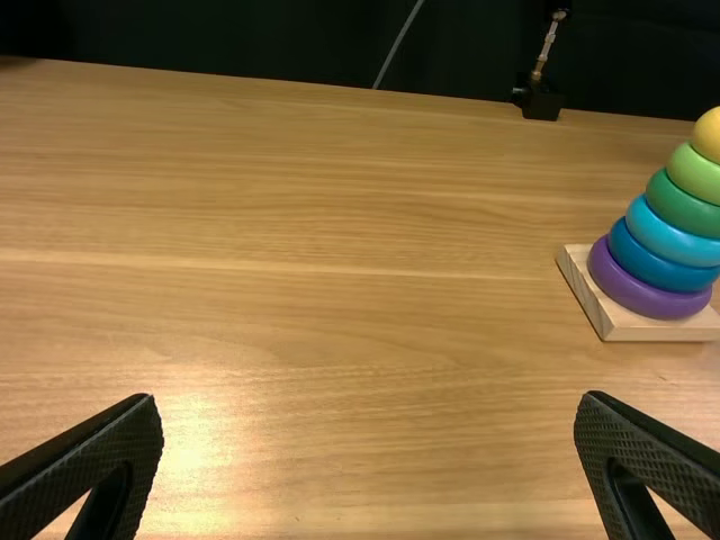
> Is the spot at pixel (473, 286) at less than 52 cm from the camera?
yes
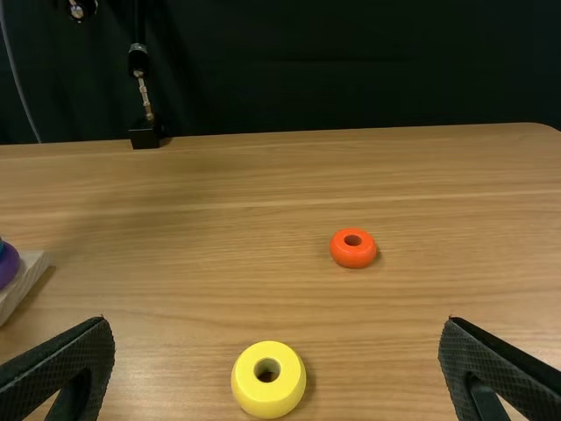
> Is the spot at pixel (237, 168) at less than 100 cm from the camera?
yes
